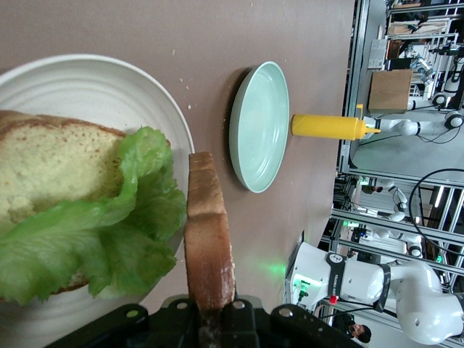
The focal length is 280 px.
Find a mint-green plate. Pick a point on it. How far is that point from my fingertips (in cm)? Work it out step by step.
Where the fingertips would meet: at (216, 283), depth ≈ 16.4 cm
Mint-green plate: at (259, 117), depth ≈ 46.2 cm
Forward = object depth − fingertip depth = 46.2 − 16.4 = 29.8 cm
Right of the fingertips ≈ 5.2 cm
Down from the fingertips ≈ -16.0 cm
Total distance = √(forward² + right² + down²) = √(29.8² + 5.2² + (-16.0)²) = 34.2 cm
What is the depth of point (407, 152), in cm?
232.7
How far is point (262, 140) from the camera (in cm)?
48.4
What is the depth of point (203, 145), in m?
0.341
